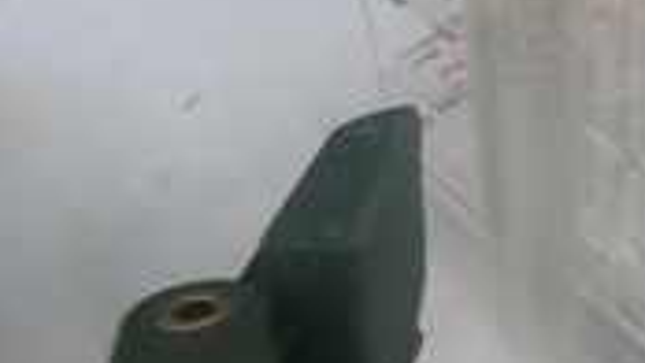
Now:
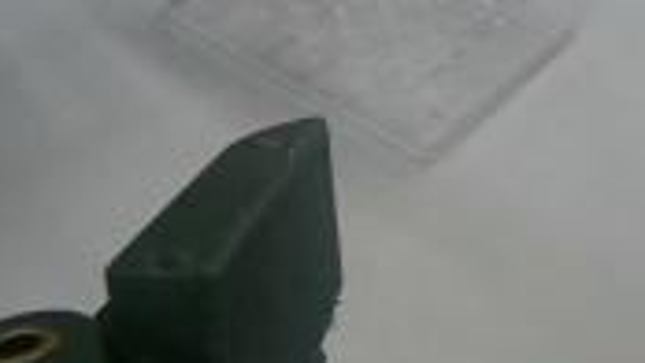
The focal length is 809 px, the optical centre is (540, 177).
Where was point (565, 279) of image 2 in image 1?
out of view
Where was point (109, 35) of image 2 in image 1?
hidden
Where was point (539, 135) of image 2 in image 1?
out of view
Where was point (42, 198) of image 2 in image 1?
out of view
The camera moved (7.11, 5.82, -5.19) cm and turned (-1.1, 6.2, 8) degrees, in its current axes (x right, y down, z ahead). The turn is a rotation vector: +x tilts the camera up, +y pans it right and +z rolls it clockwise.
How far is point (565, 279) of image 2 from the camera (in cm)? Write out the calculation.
Match in image 1: out of view, so can't triangulate
Estimated depth ≈ 22.7 cm
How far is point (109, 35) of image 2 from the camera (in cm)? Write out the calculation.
Match in image 1: hidden, so can't triangulate
Estimated depth ≈ 32.1 cm
